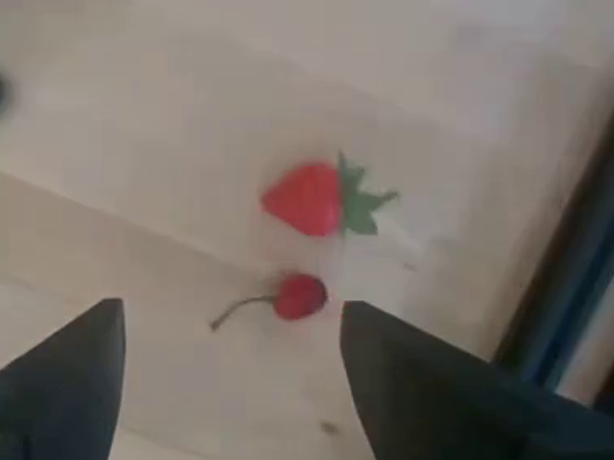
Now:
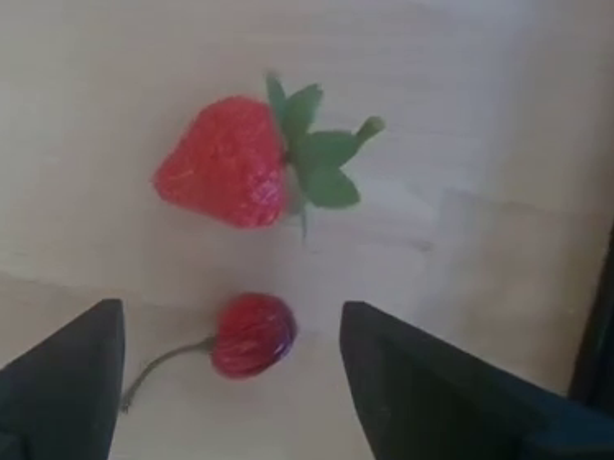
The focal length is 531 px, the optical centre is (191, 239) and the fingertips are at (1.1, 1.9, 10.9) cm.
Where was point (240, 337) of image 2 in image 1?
[294, 297]
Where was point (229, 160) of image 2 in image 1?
[309, 197]
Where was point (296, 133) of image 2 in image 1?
[348, 189]
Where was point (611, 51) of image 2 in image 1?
[553, 168]
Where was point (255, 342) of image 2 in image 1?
[302, 302]
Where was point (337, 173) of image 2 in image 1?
[367, 216]
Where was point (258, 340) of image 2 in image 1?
[303, 302]
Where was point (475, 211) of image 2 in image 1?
[447, 251]
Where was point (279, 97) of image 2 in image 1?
[343, 167]
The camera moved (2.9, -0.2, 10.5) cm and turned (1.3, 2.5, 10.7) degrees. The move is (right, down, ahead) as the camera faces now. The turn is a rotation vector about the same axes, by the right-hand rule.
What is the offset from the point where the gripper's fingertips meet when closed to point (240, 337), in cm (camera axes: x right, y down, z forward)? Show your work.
Same point in image 1: (294, 297)
Lens distortion: small
Without the rotation = (294, 297) rotated by (-1.3, -2.5, -10.7) degrees = (280, 291)
Shift in y = 291 - 337 = -46 px
Pixels from centre = 291 - 239 = 52 px
Depth = (focal length · move down - pixels from centre · move ahead) / shift = (531 · (-0.2) - 52 · 10.5) / (-46) = (-106.2 - 546) / (-46) = -652.2 / (-46) = 14.2 cm
Right of the camera = (x - centre x) · depth / focal length = (240 - 191) · 14.2 / 531 = 1.3 cm
Down from the camera = (y - centre y) · depth / focal length = (337 - 239) · 14.2 / 531 = 2.6 cm
From the fingertips = (right, down, depth) - fingertips = (1.3, 2.6, 14.2) - (1.1, 1.9, 10.9) = (0.2, 0.7, 3.3) cm
Would closing now pinch that exact spot? no
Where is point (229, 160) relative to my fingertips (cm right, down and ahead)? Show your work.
Same point in image 1: (309, 197)
Lens distortion: small
Without the rotation = (309, 197) rotated by (-1.3, -2.5, -10.7) degrees = (276, 191)
Shift in x = 276 - 229 = 47 px
Pixels from centre = 276 - 191 = 85 px
Depth = (focal length · move right - pixels from centre · move ahead) / shift = (531 · 2.9 - 85 · 10.5) / 47 = (1539.9 - 892.5) / 47 = 647.4 / 47 = 13.8 cm
Right of the camera = (x - centre x) · depth / focal length = (229 - 191) · 13.8 / 531 = 1.0 cm
Down from the camera = (y - centre y) · depth / focal length = (160 - 239) · 13.8 / 531 = -2.1 cm
From the fingertips = (right, down, depth) - fingertips = (1.0, -2.1, 13.8) - (1.1, 1.9, 10.9) = (-0.1, -4.0, 2.9) cm
Would closing now pinch that exact spot? no
